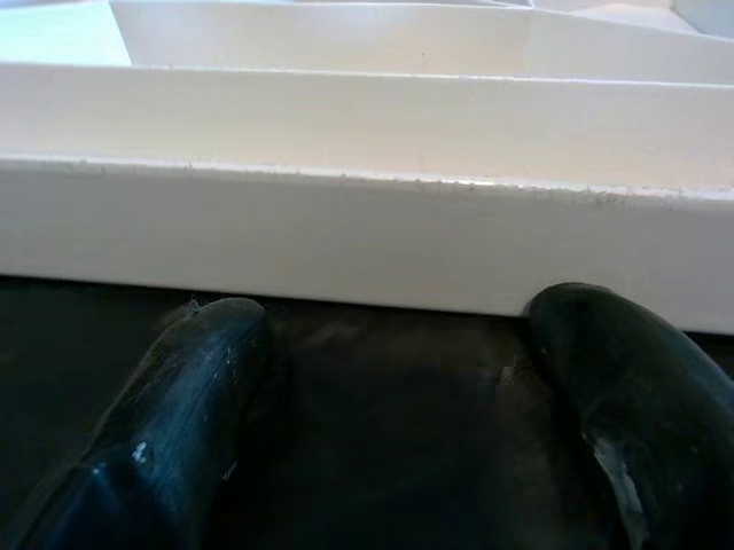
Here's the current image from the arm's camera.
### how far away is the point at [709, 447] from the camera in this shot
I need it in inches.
2.2in

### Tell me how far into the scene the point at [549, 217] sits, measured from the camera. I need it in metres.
0.083m

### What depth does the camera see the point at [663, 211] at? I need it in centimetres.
7.8cm

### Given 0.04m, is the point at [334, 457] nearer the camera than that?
No

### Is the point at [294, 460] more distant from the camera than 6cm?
Yes

